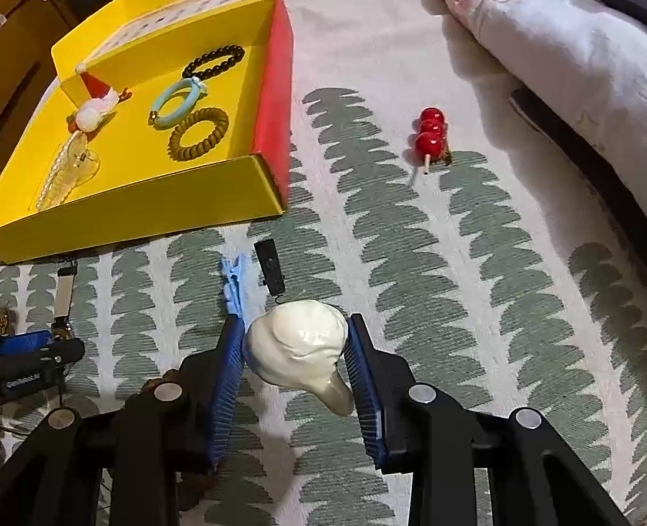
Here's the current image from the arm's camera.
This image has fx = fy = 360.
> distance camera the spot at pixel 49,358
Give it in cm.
18 centimeters
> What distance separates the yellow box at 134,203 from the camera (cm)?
21 centimeters
